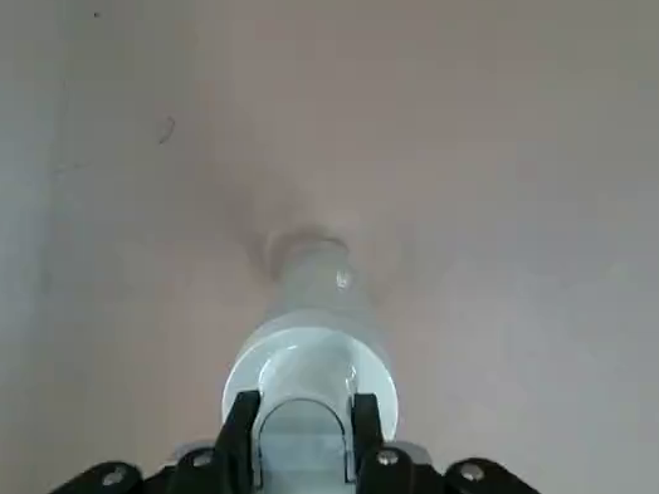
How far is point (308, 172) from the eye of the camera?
366mm

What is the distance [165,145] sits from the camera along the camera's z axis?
1.191ft

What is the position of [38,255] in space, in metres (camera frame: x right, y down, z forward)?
(-0.224, 0.007, 0.375)

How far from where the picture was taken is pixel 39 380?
15.37 inches

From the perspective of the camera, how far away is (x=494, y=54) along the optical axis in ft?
1.16

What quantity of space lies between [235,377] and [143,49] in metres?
0.28

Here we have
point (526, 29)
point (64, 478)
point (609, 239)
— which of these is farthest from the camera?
point (64, 478)

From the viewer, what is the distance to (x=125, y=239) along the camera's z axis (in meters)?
0.37

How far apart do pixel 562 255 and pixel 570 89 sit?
0.13 metres

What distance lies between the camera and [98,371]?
38.9 cm

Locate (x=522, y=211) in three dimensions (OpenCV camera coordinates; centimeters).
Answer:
(14.8, -2.7, 37.1)

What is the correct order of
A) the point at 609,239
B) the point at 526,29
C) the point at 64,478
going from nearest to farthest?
the point at 526,29 → the point at 609,239 → the point at 64,478

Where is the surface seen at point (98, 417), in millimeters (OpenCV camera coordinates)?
(-187, 138, 395)

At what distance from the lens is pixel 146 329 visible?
0.38 metres

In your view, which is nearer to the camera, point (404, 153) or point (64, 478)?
point (404, 153)

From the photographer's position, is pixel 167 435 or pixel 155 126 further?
pixel 167 435

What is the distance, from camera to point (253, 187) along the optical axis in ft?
1.21

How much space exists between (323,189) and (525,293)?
7.01 inches

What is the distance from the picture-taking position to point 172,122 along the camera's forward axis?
0.36 meters

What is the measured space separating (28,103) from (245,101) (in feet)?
0.53

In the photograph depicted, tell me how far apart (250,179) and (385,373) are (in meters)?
0.23

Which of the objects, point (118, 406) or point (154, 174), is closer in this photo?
point (154, 174)
